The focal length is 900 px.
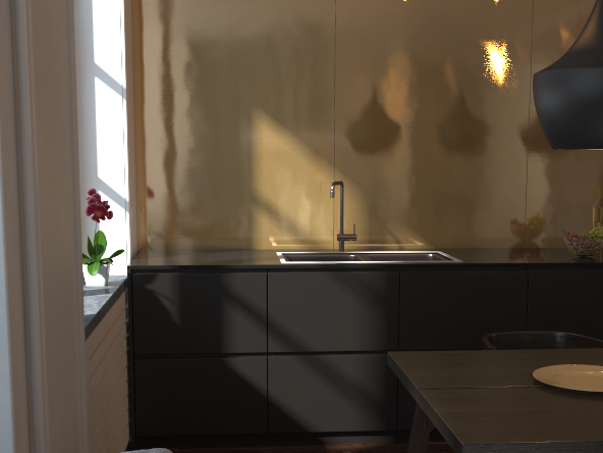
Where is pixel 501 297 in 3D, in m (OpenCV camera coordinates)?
(0.97, 0.34, 4.31)

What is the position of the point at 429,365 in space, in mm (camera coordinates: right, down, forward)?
(439, 477, 3061)

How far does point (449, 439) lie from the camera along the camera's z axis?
234 cm

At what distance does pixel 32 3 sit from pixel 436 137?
309 cm

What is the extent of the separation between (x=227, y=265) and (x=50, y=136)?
1741 millimetres

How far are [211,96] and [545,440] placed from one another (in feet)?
10.0

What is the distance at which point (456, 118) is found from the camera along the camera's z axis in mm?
4942

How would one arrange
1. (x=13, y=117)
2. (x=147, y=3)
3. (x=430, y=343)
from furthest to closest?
(x=147, y=3) → (x=430, y=343) → (x=13, y=117)

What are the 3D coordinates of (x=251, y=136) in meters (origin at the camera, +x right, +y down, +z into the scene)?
(-0.27, -0.48, 4.86)

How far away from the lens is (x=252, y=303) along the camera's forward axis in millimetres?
4220

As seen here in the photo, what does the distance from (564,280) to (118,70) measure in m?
2.35

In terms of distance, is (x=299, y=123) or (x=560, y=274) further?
(x=299, y=123)

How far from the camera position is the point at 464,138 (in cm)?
495

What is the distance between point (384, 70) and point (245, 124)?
2.61 feet

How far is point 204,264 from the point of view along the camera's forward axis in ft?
13.8

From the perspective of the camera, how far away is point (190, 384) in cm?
423

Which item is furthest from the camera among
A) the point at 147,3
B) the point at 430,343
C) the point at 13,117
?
the point at 147,3

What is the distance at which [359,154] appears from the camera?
491 cm

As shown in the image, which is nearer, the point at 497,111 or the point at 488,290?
the point at 488,290

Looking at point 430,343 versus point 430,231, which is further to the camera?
point 430,231

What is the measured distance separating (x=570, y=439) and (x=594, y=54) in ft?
3.66

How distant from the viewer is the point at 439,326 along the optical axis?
4.30 meters

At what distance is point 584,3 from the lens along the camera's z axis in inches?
195
